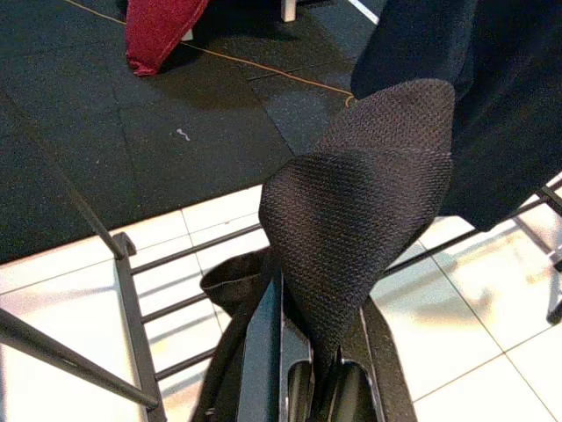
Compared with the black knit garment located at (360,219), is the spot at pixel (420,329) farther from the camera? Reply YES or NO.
YES

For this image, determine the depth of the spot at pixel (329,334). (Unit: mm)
67

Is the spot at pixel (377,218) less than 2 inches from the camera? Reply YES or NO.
NO

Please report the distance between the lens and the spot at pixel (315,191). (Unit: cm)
7.9

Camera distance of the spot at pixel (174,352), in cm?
69.9

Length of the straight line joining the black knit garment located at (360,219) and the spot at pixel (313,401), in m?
0.037

